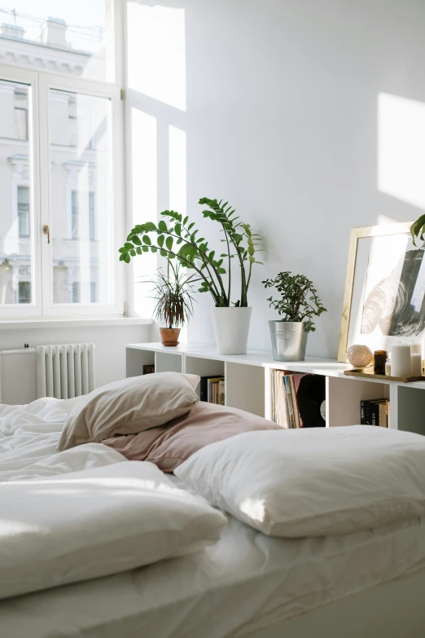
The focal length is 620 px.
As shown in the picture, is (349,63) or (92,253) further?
(92,253)

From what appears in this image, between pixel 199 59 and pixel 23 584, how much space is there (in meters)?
3.44

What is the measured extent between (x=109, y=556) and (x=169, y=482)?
315 millimetres

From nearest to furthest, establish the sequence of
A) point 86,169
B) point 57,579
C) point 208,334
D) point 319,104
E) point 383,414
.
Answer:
1. point 57,579
2. point 383,414
3. point 319,104
4. point 208,334
5. point 86,169

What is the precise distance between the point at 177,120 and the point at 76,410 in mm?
2569

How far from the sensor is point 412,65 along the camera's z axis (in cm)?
245

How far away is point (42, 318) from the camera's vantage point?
4.23 m

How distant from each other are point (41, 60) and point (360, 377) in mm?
3263

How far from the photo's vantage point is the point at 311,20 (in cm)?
293

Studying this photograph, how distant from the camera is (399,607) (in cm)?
125

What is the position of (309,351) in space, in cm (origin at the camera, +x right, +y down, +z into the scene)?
(47, 16, 302)

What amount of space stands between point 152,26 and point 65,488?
12.6ft

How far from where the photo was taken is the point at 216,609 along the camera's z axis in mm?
1038

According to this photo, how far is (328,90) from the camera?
9.39 ft

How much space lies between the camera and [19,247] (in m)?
4.18

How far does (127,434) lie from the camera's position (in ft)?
6.20

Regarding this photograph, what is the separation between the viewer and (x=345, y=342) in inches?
106

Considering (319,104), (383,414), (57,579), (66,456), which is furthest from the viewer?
(319,104)

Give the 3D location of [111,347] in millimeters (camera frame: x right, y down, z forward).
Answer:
(-700, 198, 4348)

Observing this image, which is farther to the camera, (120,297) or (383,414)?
(120,297)

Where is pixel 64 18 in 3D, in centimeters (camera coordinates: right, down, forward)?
(-103, -209, 434)

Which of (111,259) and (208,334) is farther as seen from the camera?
(111,259)

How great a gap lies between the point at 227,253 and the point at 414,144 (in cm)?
135
